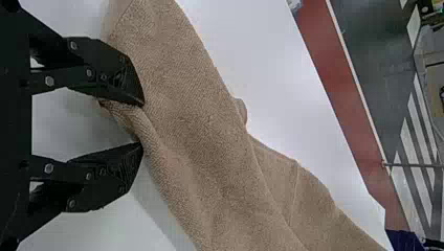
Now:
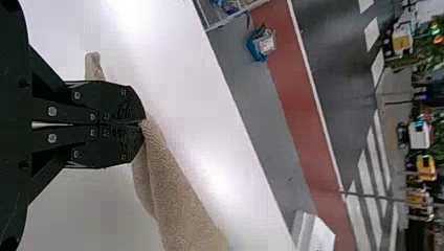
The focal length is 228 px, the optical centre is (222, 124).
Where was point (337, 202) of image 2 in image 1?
[383, 176]
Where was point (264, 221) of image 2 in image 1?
[343, 176]
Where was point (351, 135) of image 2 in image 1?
[390, 102]
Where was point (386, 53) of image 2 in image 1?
[423, 10]
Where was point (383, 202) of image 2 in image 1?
[430, 171]
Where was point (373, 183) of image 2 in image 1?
[418, 153]
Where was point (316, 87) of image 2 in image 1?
[349, 50]
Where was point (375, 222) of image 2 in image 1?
[423, 194]
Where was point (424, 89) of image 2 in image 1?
out of view
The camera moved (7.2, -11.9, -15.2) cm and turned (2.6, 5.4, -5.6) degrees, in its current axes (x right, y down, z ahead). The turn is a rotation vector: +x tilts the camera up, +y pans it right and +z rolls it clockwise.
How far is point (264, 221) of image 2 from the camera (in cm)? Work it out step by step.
In image 1: (343, 176)
Lens distortion: small
Corrected for the turn = (343, 176) rotated by (-2.6, -5.4, 5.6) degrees = (312, 195)
Shift in x = 312 − 264 = 48 px
Pixels from centre = 312 − 222 = 90 px
Depth = (focal length × move right − pixels from centre × move ahead) ÷ shift = (228 × 7.2 − 90 × (-15.2)) ÷ 48 = (1641.6 − (-1368)) ÷ 48 = 3009.6 ÷ 48 = 62.7 cm
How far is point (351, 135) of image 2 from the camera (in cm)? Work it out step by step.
In image 1: (390, 102)
Lens distortion: small
Corrected for the turn = (390, 102) rotated by (-2.6, -5.4, 5.6) degrees = (359, 128)
Shift in x = 359 − 351 = 8 px, too small to triangulate
Depth by eye ≈ 392.8 cm
